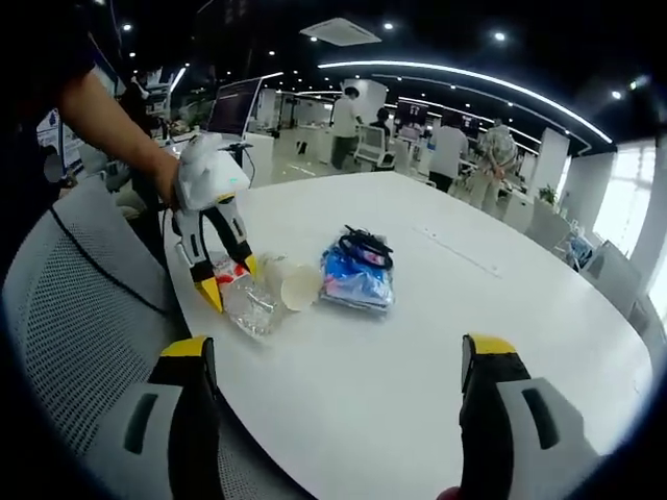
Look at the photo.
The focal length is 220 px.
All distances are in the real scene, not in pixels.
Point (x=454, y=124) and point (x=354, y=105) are 167.6 centimeters apart.
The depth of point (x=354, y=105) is 318.6 centimeters.
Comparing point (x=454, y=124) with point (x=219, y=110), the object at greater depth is point (x=454, y=124).
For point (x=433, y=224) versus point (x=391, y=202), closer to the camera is point (x=433, y=224).
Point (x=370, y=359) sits 24.8 centimeters from the camera.
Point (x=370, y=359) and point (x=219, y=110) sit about 98.9 centimeters from each other.
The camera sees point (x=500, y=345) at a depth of 7.8 centimeters.
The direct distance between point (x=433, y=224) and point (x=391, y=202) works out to 16.9 centimeters.
